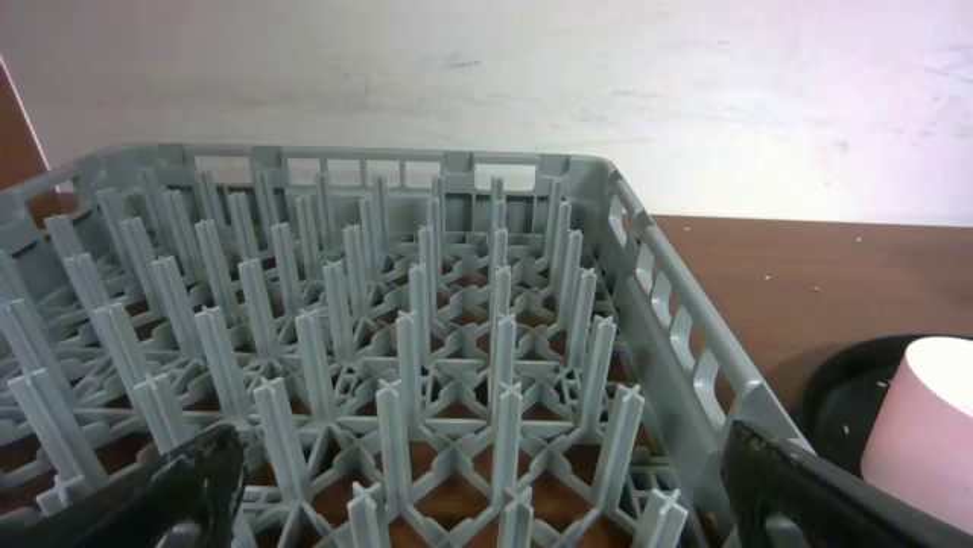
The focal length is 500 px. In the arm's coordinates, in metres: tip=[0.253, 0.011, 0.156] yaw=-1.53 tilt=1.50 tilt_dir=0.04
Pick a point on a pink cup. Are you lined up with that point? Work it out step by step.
Pink cup: pixel (917, 458)
Going straight down, the gripper lands: below the image
Offset right in the image ≈ 0.220 m
Offset up in the image ≈ 0.100 m
Image right, in the arm's axes = (cos(yaw), sin(yaw)) = (cos(-1.53), sin(-1.53)) = (0.041, -0.999)
Image up, in the arm's axes = (-sin(yaw), cos(yaw)) = (0.999, 0.041)
Move = offset right · image right + offset up · image up = 0.220 · (0.041, -0.999) + 0.100 · (0.999, 0.041) = (0.109, -0.216) m
Target = tip + move = (0.253, 0.011) + (0.109, -0.216) = (0.362, -0.205) m
Distance to move = √(0.109² + (-0.216)²) = 0.242 m
Lined up (within 0.02 m)? 0.242 ≥ 0.02, so no
